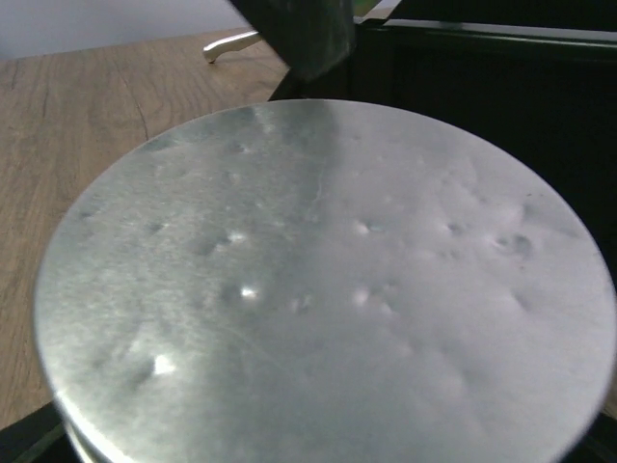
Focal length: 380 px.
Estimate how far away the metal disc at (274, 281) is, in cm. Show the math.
Physical size ≈ 7.6 cm
Endpoints: (38, 281), (610, 281)
Apparent size = 610 − 38 = 572 px
Depth = focal length × physical size / apparent size = 380 × 7.6 / 572 = 5.0 cm
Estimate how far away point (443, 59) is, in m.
0.109
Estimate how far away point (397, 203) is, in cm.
6.2
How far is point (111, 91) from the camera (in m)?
0.309
